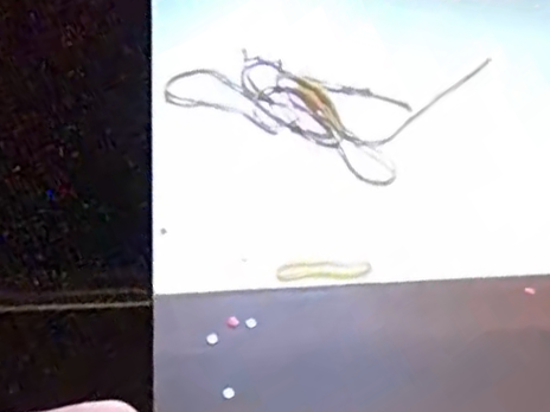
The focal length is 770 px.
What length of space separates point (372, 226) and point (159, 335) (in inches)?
5.76

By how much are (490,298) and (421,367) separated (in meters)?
0.063

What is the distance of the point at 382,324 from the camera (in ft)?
1.356

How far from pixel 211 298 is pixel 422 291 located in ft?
0.387

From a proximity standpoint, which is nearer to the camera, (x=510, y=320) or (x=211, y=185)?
(x=510, y=320)

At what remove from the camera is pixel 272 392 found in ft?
1.262

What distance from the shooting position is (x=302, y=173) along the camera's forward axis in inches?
19.20

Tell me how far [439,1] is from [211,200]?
298 mm

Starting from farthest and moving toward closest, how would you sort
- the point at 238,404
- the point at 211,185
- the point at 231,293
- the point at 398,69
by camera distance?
the point at 398,69, the point at 211,185, the point at 231,293, the point at 238,404

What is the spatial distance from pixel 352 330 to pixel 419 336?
1.39 inches

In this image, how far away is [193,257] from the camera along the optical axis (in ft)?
1.438

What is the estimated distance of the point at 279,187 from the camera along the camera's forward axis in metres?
0.477

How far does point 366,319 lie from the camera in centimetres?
41.7

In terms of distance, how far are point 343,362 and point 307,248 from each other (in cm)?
7.7

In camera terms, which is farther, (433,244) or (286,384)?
(433,244)

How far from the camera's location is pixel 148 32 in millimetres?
598

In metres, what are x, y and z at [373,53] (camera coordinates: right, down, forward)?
(0.080, -0.123, 0.622)

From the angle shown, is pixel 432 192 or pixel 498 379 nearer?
pixel 498 379

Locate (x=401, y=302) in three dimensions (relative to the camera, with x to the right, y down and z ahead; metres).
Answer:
(0.070, 0.053, 0.425)

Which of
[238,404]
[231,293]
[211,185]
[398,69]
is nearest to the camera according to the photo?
[238,404]

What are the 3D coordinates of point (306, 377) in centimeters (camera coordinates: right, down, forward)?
(1.6, 8.7, 39.0)

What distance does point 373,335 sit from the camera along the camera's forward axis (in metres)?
0.408

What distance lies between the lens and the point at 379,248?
1.505ft
